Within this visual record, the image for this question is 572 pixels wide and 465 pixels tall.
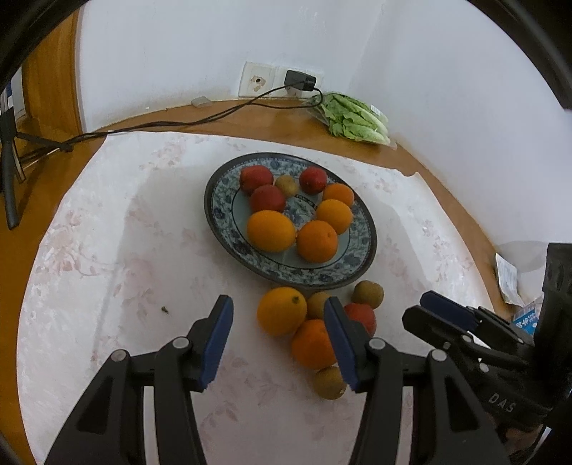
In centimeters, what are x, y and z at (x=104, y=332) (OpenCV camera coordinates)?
(-12.0, 6.1, 10.8)

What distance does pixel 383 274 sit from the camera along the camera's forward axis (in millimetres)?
209

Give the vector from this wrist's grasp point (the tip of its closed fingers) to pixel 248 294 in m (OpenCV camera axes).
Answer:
(-0.021, 0.002, 0.029)

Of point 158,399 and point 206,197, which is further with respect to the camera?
point 206,197

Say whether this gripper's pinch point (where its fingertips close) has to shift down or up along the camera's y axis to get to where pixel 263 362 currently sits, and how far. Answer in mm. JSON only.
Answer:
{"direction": "down", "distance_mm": 45}

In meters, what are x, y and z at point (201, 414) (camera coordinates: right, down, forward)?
(-0.047, 0.106, 0.101)

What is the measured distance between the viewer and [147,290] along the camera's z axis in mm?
137

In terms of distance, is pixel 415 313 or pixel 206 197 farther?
pixel 206 197

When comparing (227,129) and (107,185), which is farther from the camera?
(227,129)

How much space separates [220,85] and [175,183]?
303mm

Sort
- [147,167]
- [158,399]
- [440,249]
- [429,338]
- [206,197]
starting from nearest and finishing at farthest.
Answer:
[158,399] < [429,338] < [206,197] < [147,167] < [440,249]

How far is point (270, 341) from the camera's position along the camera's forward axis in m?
0.14

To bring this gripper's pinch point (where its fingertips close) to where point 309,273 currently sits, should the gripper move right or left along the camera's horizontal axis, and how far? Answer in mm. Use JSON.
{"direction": "right", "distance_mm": 27}

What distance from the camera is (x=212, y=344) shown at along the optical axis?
0.257 feet

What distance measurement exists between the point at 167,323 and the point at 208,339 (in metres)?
0.07

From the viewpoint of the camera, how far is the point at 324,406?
122mm

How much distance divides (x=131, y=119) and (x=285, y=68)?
363mm

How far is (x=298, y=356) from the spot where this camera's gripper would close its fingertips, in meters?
0.04

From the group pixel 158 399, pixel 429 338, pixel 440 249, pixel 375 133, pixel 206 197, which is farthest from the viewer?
pixel 375 133

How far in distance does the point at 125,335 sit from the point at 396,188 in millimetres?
411

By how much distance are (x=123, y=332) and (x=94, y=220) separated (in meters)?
0.11

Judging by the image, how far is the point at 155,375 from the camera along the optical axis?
0.06 metres

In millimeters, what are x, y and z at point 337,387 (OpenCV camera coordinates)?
(39, 93, 117)

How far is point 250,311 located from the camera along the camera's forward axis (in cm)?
15.3

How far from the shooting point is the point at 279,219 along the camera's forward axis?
16.6cm

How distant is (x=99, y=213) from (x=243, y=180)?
14.7cm

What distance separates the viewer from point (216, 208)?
0.18m
